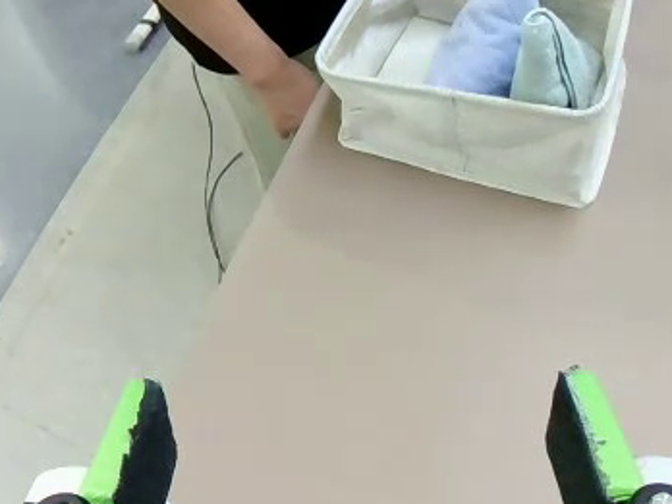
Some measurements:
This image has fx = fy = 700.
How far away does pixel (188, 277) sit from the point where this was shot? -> About 171.1 cm from the camera.
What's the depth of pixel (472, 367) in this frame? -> Roughly 60.9 cm.
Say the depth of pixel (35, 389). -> Pixel (35, 389) sits about 163.6 cm away.
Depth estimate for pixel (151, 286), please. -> Approximately 171.4 cm.
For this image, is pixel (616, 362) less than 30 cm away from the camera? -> no
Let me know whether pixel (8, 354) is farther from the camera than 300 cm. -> no
